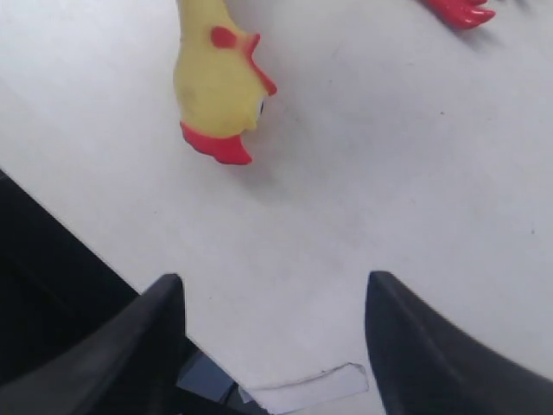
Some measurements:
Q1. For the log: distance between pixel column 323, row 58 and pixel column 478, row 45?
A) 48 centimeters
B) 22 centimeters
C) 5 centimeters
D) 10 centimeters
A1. D)

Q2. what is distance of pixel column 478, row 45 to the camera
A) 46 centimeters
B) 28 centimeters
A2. B)

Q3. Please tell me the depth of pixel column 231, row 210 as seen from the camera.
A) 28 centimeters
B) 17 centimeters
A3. A)

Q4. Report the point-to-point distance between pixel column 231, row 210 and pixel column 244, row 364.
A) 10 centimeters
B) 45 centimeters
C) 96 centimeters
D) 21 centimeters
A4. A)

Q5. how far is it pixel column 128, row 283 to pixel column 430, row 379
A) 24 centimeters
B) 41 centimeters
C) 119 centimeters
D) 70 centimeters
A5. A)

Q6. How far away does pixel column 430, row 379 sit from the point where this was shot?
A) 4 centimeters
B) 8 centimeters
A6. B)

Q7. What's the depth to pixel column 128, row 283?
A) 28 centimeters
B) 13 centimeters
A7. A)

